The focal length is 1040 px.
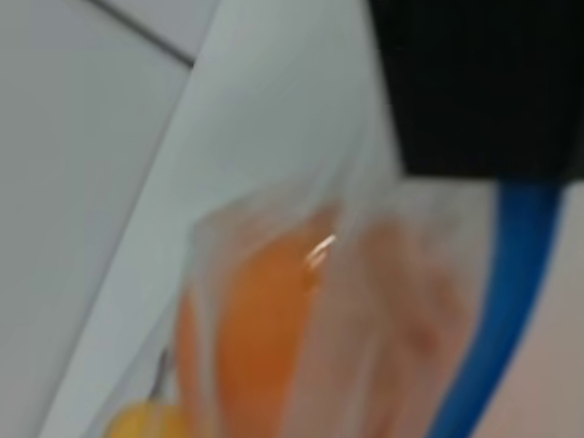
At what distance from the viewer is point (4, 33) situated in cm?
56.1

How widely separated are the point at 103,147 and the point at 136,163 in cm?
2.3

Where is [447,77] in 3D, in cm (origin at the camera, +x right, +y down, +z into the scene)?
(1.5, -1.4, 10.6)

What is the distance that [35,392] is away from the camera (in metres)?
0.541

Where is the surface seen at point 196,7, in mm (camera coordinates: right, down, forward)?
(-59, -130, 641)

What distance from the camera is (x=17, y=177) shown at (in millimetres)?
556

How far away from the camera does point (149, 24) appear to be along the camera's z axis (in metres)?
0.625

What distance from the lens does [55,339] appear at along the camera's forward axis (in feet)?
1.818

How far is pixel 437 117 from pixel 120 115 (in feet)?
1.676

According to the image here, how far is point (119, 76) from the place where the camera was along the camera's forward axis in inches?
23.89

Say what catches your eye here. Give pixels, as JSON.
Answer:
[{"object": "orange fruit", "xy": [245, 344]}]

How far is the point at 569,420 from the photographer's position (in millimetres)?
259

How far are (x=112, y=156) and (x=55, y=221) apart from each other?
0.054 m

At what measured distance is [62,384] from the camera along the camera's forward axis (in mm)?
557
